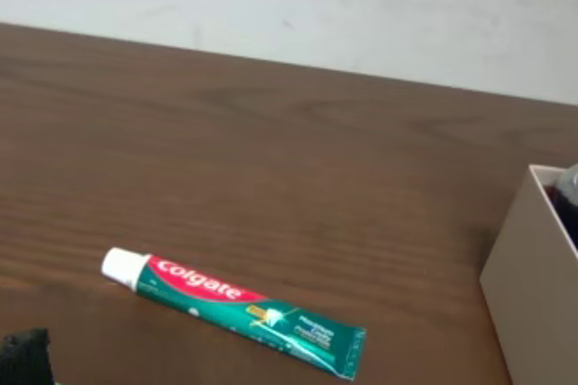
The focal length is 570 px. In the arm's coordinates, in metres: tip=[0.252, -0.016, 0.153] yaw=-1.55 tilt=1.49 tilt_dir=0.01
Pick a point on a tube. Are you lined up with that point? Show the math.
Tube: at (320, 341)
Spot straight below the gripper: below the picture
Offset right in the picture ~ 0.035 m
Offset up in the picture ~ 0.139 m
Picture right, in the arm's axes = (cos(yaw), sin(yaw)) = (cos(-1.55), sin(-1.55)) = (0.021, -1.000)
Picture up, in the arm's axes = (-sin(yaw), cos(yaw)) = (1.000, 0.021)
Move = offset right * picture right + offset up * picture up = 0.035 * (0.021, -1.000) + 0.139 * (1.000, 0.021) = (0.140, -0.032) m
Goal = tip + move = (0.252, -0.016) + (0.140, -0.032) = (0.392, -0.048) m
Length of the move = sqrt(0.140**2 + (-0.032)**2) = 0.144 m
Lined up (within 0.02 m)? 0.144 >= 0.02, so no
